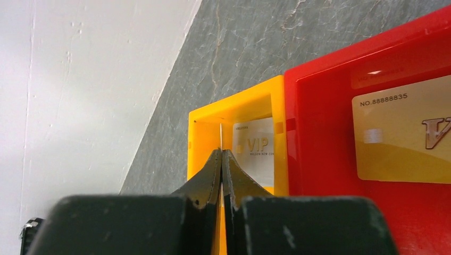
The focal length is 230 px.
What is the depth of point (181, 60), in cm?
46.0
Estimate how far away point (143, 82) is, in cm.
49.3
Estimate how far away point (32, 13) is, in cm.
34.6
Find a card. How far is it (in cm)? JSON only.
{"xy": [401, 114], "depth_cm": 12.7}
